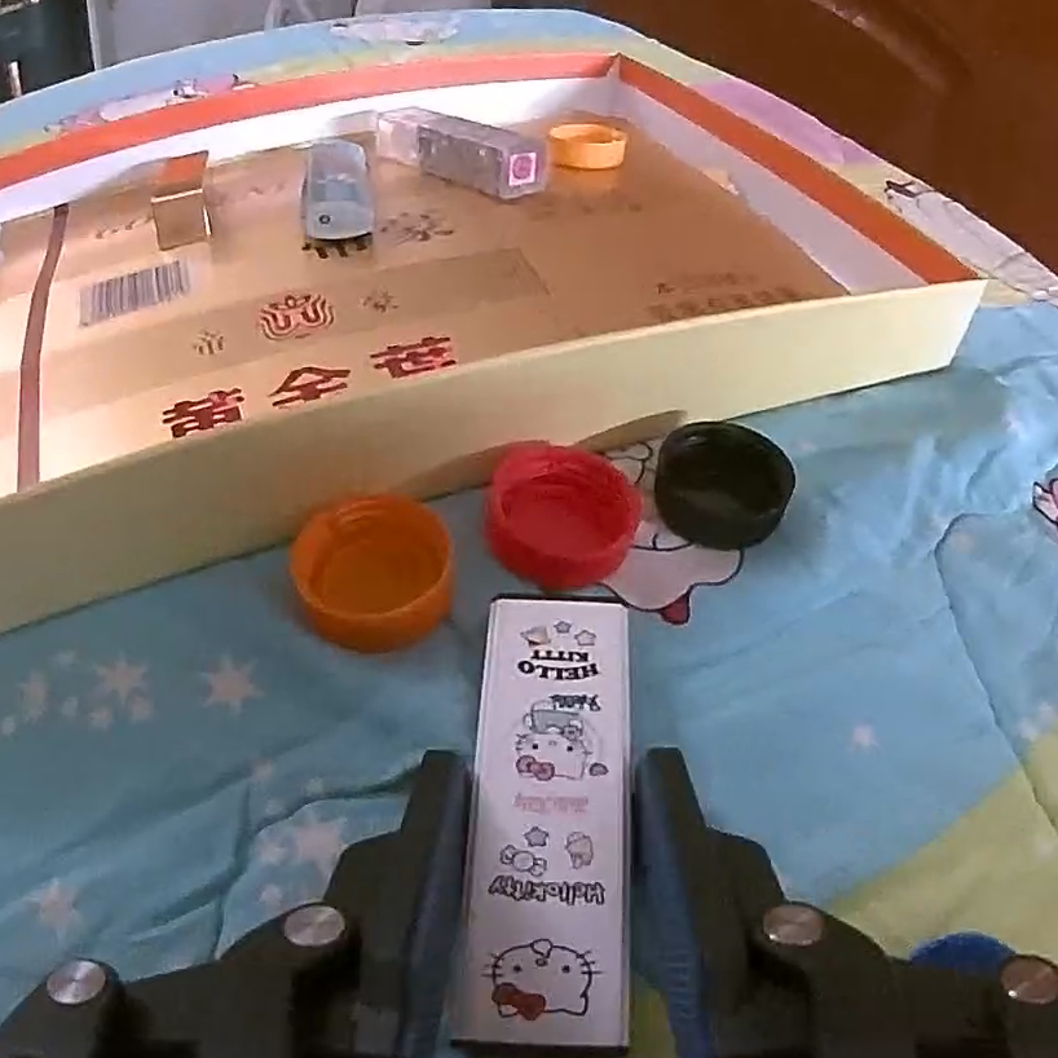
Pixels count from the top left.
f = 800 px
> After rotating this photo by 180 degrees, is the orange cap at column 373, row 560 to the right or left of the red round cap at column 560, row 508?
Right
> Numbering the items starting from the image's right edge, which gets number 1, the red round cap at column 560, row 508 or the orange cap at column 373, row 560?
The red round cap
